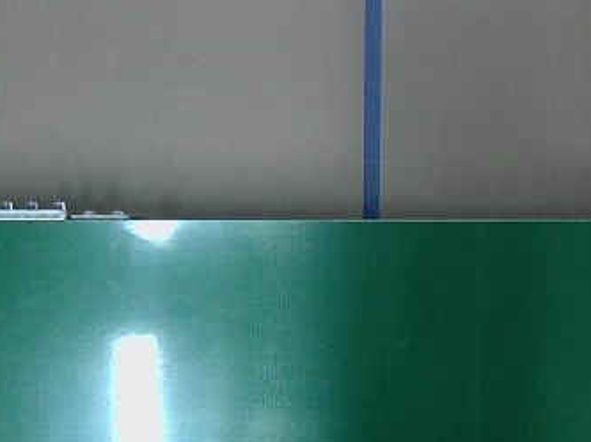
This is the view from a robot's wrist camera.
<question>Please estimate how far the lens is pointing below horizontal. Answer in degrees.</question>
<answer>86 deg</answer>
